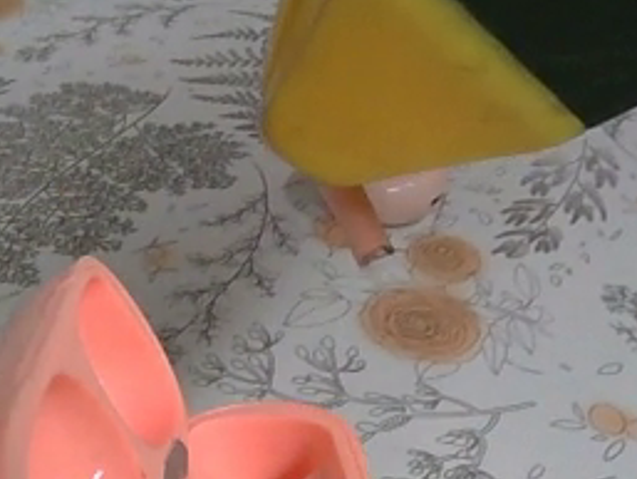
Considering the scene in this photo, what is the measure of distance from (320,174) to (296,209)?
0.227 metres

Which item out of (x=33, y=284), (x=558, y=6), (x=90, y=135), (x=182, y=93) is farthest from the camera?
(x=182, y=93)

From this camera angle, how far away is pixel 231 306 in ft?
1.020

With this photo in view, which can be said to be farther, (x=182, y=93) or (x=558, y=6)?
(x=182, y=93)

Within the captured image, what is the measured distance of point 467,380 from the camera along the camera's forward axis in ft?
0.962

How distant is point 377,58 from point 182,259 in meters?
0.223

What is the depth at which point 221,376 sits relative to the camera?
282 mm

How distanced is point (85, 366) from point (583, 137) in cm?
38.7

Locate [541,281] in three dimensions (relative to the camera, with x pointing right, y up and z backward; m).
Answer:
(0.078, -0.015, -0.342)

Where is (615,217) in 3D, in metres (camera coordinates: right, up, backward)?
(0.116, 0.008, -0.386)

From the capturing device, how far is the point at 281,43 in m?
0.149

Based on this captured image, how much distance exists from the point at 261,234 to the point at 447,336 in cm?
7.9

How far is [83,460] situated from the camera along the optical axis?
73 mm

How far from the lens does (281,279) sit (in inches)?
12.83

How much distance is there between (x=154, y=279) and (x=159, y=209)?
0.043m

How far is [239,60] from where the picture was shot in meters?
0.471

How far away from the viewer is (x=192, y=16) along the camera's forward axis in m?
0.509

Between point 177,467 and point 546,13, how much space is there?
0.063 m

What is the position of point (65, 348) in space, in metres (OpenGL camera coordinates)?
(-0.022, -0.009, -0.081)

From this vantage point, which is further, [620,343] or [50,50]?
[50,50]

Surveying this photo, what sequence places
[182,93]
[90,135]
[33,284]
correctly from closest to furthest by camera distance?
[33,284]
[90,135]
[182,93]

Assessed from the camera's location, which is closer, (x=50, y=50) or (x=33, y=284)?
(x=33, y=284)

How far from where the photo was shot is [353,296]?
12.69 inches
